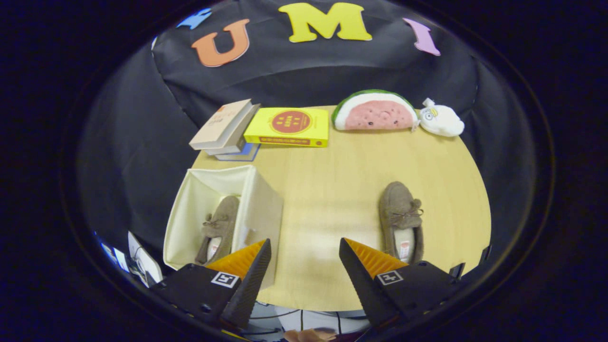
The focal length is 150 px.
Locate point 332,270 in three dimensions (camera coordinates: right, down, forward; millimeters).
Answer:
(50, 229, 255)

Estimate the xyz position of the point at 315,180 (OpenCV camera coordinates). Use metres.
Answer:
(0.017, 0.019, 0.400)

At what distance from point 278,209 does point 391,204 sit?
0.244 m

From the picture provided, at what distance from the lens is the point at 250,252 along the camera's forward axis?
0.108 meters

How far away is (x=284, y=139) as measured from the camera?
17.92 inches

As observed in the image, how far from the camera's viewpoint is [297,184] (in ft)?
1.310

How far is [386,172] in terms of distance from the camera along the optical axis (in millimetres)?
386

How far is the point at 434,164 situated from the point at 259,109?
70.7 centimetres

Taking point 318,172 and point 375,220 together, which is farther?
point 318,172

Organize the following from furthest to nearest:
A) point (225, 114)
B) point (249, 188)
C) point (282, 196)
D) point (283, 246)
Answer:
point (225, 114), point (282, 196), point (283, 246), point (249, 188)

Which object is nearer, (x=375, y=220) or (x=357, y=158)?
(x=375, y=220)

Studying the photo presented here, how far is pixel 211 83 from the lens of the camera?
0.551m

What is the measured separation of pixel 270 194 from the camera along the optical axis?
289mm

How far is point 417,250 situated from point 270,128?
1.767 feet

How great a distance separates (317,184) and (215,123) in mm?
473

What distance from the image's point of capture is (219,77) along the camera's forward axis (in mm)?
533

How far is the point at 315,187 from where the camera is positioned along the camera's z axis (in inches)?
15.20

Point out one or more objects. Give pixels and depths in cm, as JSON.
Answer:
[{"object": "tabletop", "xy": [332, 189], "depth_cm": 37.6}]
